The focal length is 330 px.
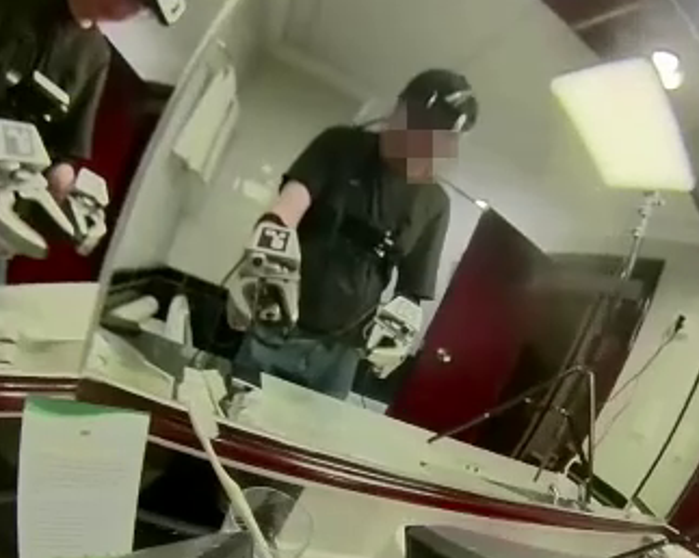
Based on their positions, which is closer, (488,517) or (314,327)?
(488,517)

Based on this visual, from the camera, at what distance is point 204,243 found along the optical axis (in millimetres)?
1582

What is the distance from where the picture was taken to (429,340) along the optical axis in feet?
5.972

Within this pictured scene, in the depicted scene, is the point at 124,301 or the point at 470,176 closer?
the point at 124,301

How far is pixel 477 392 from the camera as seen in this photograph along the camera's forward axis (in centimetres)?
192.1

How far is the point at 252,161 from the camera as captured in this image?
64.10 inches

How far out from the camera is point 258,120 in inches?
63.91

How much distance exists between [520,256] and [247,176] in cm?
164.2

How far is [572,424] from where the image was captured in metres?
0.746

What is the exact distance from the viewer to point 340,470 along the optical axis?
295 mm

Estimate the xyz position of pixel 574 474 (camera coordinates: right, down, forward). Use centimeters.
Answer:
(109.7, 85.2, 119.2)

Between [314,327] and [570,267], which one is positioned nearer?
[314,327]

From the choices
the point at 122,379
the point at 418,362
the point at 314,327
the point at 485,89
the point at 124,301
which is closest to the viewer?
the point at 122,379

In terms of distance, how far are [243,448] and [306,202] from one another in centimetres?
70.9

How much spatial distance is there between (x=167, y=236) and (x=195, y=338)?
48.8cm

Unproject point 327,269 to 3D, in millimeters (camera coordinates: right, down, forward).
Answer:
(-61, -29, 940)

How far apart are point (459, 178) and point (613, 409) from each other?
5.087 ft

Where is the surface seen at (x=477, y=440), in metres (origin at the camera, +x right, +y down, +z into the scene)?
(0.932, 1.097, 2.039)

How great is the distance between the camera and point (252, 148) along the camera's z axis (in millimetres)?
1623

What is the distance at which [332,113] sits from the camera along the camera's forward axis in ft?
5.712

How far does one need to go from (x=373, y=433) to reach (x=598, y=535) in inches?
23.17

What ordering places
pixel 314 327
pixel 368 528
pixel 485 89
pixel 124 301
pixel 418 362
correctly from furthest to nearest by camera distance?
pixel 418 362 → pixel 485 89 → pixel 124 301 → pixel 314 327 → pixel 368 528

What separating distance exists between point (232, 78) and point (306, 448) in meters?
1.273
